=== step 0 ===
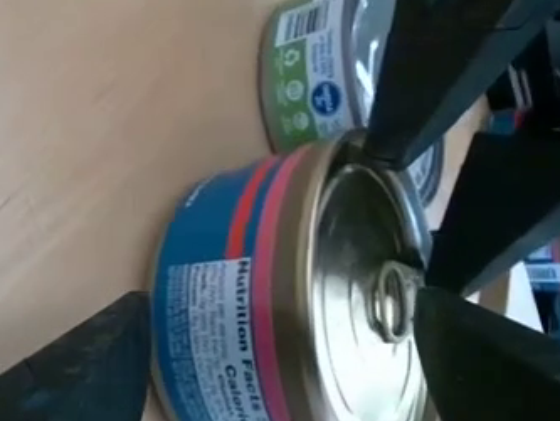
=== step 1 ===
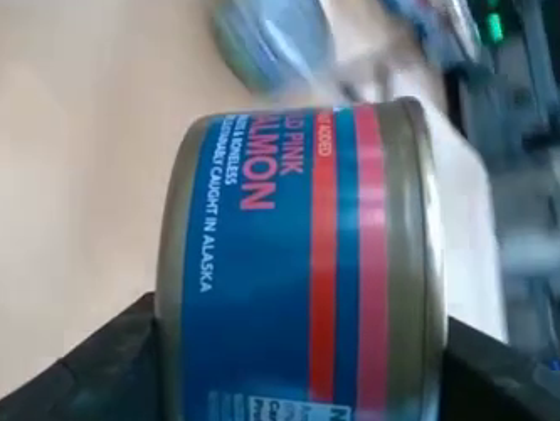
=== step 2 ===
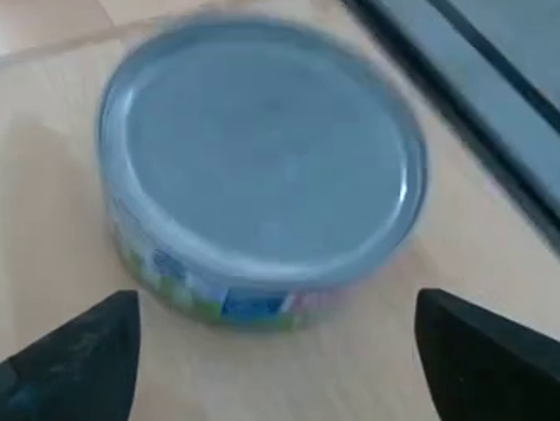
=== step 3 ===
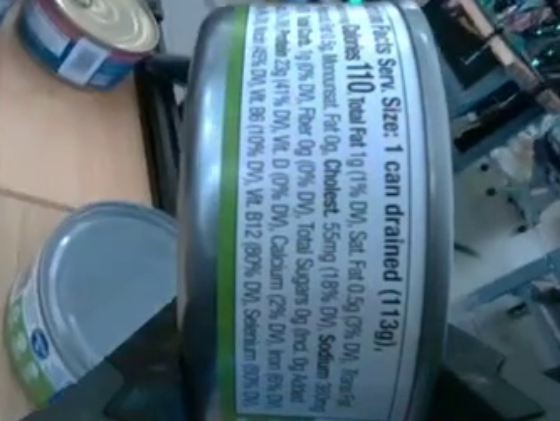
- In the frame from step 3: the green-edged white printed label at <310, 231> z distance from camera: 7.2 centimetres.
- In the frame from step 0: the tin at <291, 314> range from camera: 10.7 centimetres.
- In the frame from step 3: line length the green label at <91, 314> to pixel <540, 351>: 295.7 centimetres.
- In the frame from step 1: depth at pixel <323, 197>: 8.5 centimetres.
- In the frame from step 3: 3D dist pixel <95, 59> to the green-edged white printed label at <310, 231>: 30.2 centimetres.
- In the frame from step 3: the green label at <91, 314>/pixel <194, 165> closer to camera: Pixel <194, 165>.
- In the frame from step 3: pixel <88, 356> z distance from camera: 15.6 centimetres.
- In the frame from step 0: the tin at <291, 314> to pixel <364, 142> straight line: 5.2 centimetres.
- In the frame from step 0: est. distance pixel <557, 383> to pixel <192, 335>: 7.1 centimetres.
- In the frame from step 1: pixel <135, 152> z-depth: 26.4 centimetres.
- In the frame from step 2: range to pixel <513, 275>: 17.3 centimetres.
